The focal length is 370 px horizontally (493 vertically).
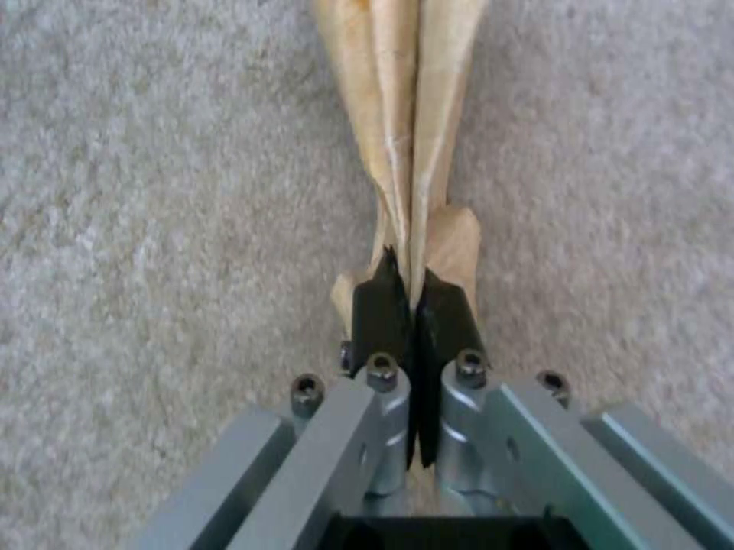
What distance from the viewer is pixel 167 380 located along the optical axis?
5.87 inches

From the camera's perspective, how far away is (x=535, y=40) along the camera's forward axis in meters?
0.15

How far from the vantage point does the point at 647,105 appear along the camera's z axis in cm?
15.4

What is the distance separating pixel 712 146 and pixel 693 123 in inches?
0.42

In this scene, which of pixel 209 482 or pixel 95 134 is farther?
pixel 95 134

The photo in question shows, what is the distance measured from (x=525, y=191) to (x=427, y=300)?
0.07 m

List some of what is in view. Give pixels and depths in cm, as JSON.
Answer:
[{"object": "paper bag", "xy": [404, 114], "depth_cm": 11.2}]

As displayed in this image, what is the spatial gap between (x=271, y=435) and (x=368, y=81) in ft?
0.27

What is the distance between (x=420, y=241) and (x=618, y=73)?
0.365ft

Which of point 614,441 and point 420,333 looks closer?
point 614,441

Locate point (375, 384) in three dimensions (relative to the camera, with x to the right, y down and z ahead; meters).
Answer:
(0.002, 0.020, 0.090)

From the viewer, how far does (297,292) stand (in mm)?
150

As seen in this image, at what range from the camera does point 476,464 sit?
0.09 metres

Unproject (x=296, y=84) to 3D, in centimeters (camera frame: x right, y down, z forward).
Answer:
(-3.0, -6.0, 15.4)

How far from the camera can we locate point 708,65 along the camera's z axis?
155 millimetres

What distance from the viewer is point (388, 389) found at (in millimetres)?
89

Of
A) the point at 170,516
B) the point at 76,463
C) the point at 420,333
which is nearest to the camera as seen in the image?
the point at 170,516

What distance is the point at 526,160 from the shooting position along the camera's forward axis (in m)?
0.15
